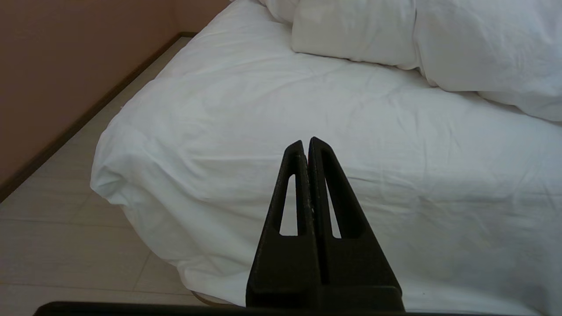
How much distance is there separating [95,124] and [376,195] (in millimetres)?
1373

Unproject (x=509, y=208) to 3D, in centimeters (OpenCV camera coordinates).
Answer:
(27.3, 5.4, 33.7)

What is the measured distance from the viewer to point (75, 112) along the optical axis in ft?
4.180

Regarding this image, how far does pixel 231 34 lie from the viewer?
618mm

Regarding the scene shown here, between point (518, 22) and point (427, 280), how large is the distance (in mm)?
361

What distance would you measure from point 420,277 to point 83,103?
1488 mm

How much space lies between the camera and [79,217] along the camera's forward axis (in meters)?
0.924

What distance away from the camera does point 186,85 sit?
1.357 feet

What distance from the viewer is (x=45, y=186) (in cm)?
102.2

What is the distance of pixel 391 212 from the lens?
0.351 metres

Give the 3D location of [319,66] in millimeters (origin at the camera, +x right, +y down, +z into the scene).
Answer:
(68, -165, 489)

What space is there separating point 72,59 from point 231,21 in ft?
3.110

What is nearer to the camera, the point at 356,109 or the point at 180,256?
the point at 356,109

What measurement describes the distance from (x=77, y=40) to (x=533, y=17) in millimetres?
1543

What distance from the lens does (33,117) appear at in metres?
1.068

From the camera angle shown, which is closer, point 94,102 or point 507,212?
point 507,212

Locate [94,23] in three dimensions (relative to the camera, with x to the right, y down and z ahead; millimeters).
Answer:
(-876, -660, 1359)

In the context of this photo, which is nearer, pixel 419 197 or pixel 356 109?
pixel 419 197

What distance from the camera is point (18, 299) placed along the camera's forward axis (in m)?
0.731

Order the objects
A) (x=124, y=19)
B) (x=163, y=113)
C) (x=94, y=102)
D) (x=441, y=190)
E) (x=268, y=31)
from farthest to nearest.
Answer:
1. (x=124, y=19)
2. (x=94, y=102)
3. (x=268, y=31)
4. (x=163, y=113)
5. (x=441, y=190)

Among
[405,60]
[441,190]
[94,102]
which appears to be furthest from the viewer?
[94,102]

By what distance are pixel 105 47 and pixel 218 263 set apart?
1.483 m

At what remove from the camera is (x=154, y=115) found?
36.7cm
